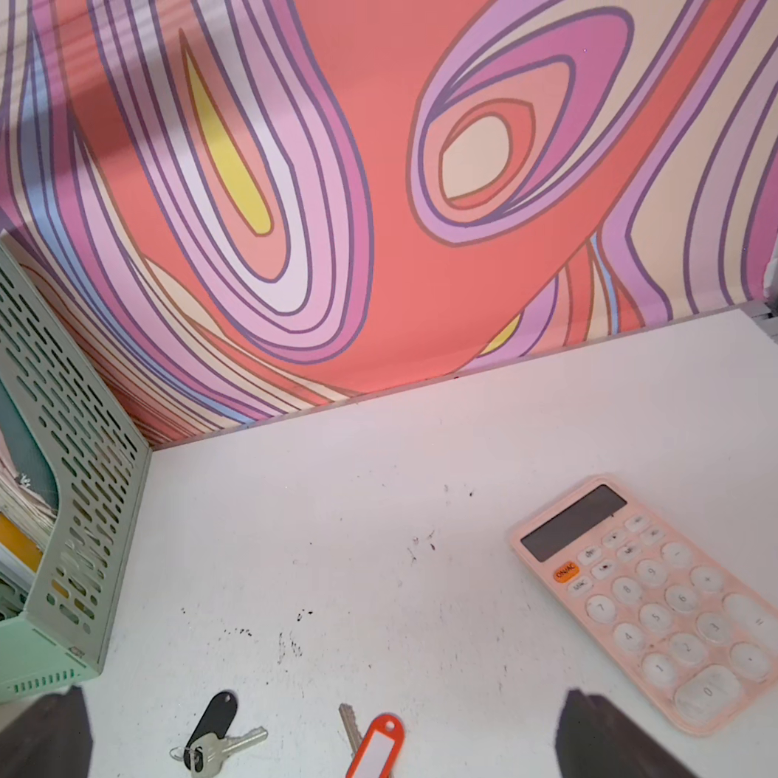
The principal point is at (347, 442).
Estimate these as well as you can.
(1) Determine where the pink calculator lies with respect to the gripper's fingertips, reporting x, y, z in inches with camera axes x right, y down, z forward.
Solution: [8.3, 2.2, 7.3]
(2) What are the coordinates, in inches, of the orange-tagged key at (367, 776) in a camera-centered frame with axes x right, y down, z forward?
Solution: [0.9, 7.3, 11.6]
